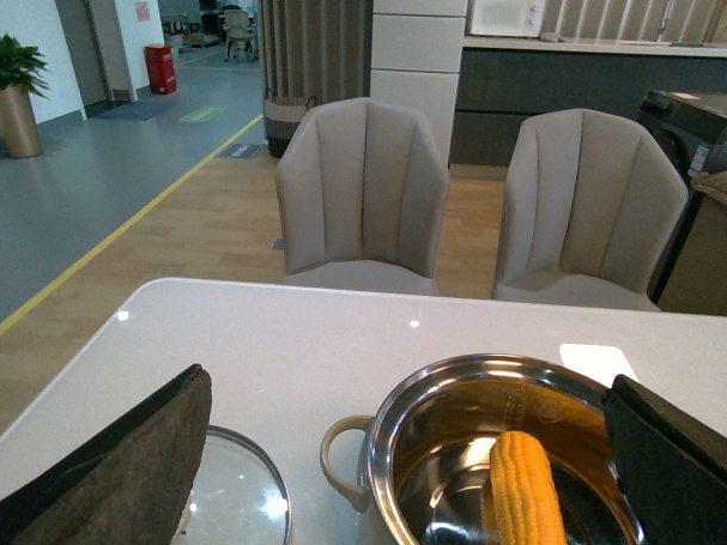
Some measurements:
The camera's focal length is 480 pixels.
With the pot located at (393, 410) set to zero depth, the spot at pixel (338, 169) sits at 973 millimetres.
With the corn located at (529, 500) set to zero depth, the spot at pixel (237, 284) sits at 486 millimetres.
With the spot at pixel (541, 140) set to zero depth, the spot at pixel (306, 265) sits at 204 millimetres.
With the spot at pixel (696, 502) set to zero depth, the spot at pixel (624, 205) sits at 1201 millimetres.
Measured from the camera, the spot at pixel (697, 474) is 75 millimetres away.
Measured point to point, the pot located at (393, 410) and the corn located at (529, 500) are 118 millimetres apart.
